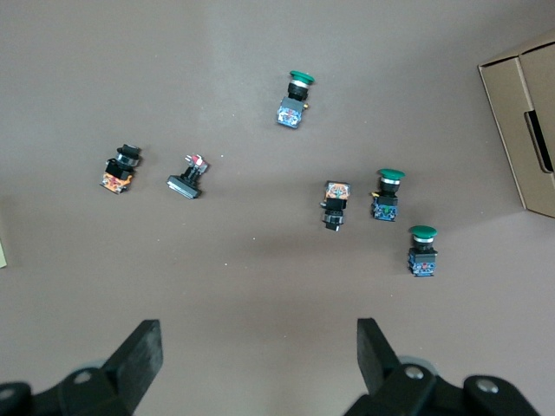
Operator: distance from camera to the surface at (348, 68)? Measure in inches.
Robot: 19.7 inches
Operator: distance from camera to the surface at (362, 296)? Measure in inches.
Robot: 22.9 inches
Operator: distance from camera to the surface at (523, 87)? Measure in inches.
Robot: 16.7 inches
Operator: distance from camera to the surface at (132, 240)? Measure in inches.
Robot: 22.6 inches
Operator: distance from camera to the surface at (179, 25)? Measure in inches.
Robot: 19.5 inches
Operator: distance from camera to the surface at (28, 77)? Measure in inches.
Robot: 20.5 inches
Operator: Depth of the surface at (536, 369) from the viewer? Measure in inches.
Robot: 23.7 inches
